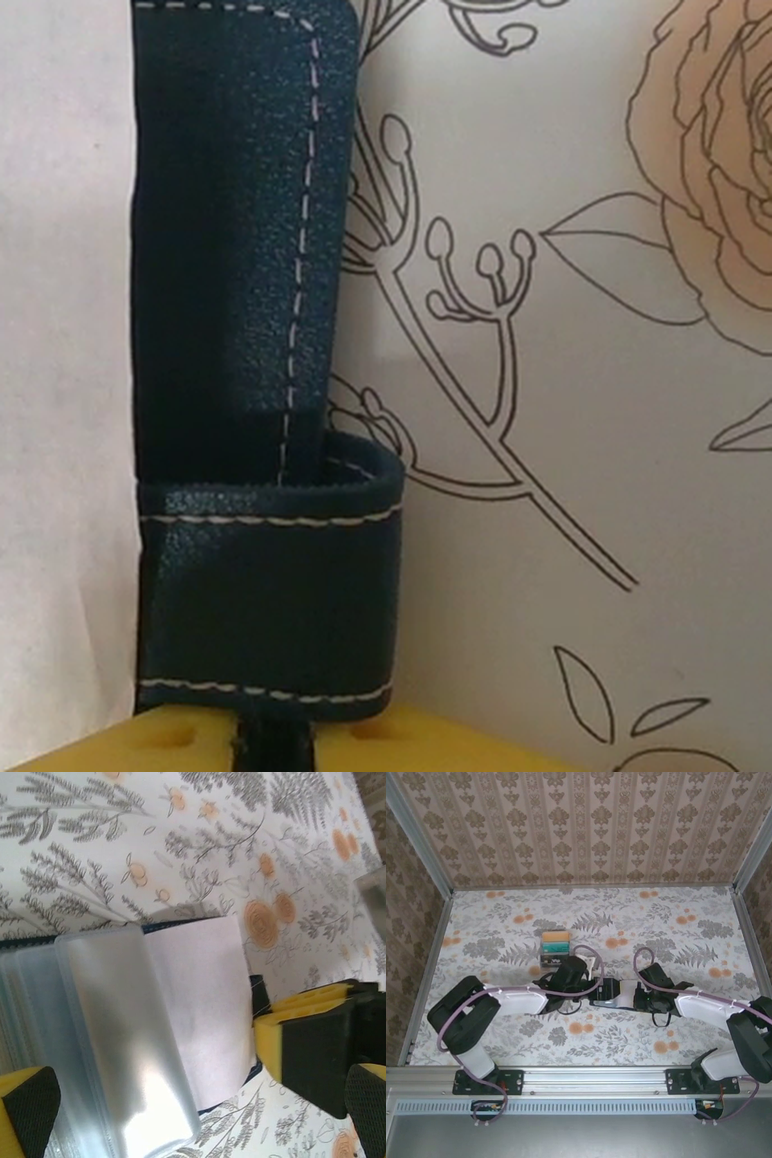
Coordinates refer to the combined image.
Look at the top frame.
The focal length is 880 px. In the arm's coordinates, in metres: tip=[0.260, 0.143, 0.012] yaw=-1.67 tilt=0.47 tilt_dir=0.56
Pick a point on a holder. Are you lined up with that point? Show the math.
Holder: at (234, 301)
Where the gripper would land: (273, 725)
Error right in the picture: about -0.001 m
Error up in the picture: about 0.045 m
Picture right, in the arm's axes = (cos(yaw), sin(yaw)) = (cos(-1.67), sin(-1.67)) = (-0.099, -0.995)
Picture up, in the arm's axes = (-sin(yaw), cos(yaw)) = (0.995, -0.099)
Move = error right * picture right + error up * picture up = -0.001 * (-0.099, -0.995) + 0.045 * (0.995, -0.099) = (0.045, -0.003) m
Target = tip + move = (0.260, 0.143) + (0.045, -0.003) = (0.305, 0.140) m
Length of the move = sqrt(0.045^2 + (-0.003)^2) = 0.045 m
Lined up (within 0.02 m)? 0.045 >= 0.02, so no
